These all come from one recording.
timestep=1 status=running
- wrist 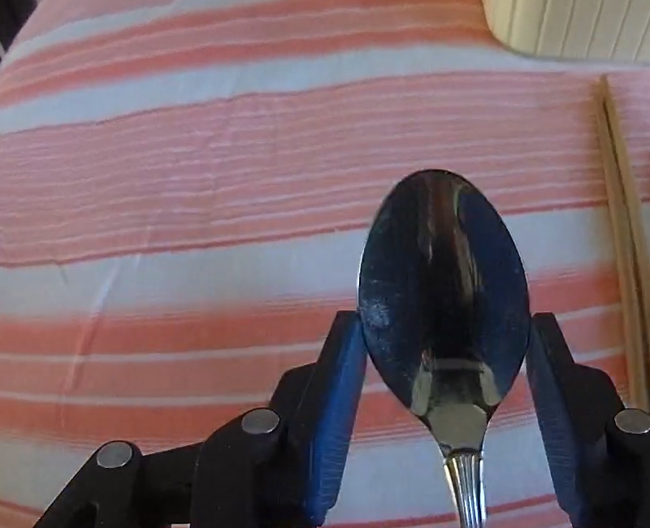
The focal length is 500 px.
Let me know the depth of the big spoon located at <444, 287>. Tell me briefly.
Looks like 4.1 inches.
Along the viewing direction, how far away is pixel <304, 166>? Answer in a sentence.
Pixel <304, 166> sits about 8.3 inches away.
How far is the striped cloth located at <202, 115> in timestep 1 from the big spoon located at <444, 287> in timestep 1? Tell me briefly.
Roughly 6.8 inches.
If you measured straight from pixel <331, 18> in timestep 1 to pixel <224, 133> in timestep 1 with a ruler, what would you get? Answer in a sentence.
It comes to 3.8 inches.
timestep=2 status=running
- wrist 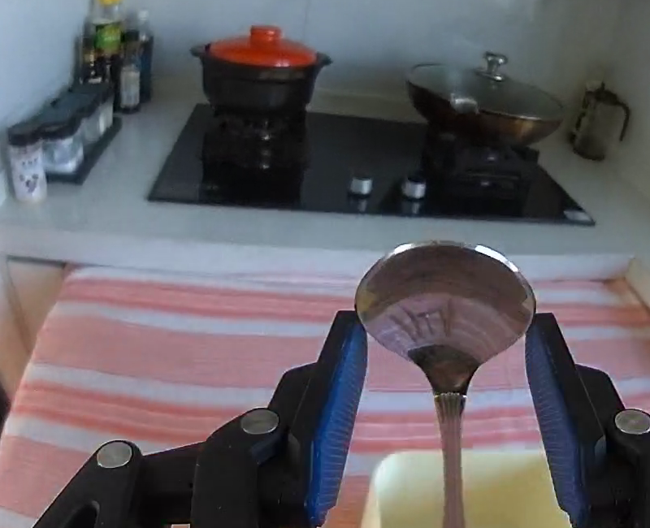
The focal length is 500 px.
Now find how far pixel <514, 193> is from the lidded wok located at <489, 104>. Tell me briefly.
About 7.2 inches apart.
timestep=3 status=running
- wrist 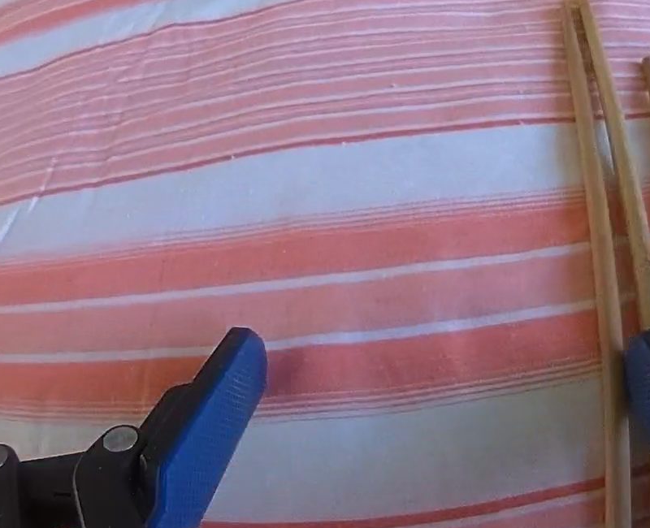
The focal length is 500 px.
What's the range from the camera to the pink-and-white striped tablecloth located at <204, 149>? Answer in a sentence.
That's 6.4 inches.
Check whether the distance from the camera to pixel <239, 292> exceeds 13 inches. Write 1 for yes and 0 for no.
0
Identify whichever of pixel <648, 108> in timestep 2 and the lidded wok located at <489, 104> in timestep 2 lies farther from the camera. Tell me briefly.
Looks like pixel <648, 108> in timestep 2.
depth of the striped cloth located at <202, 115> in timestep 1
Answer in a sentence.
That's 9.2 inches.
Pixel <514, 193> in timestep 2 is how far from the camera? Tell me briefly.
Maybe 33.9 inches.
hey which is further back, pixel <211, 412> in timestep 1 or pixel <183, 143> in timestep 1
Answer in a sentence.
Pixel <183, 143> in timestep 1 lies farther out.
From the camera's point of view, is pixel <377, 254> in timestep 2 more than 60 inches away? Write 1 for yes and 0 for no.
0
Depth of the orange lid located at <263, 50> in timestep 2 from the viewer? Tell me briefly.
Somewhere near 30.4 inches.
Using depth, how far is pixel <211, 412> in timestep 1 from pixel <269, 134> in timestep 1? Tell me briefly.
roughly 4.9 inches
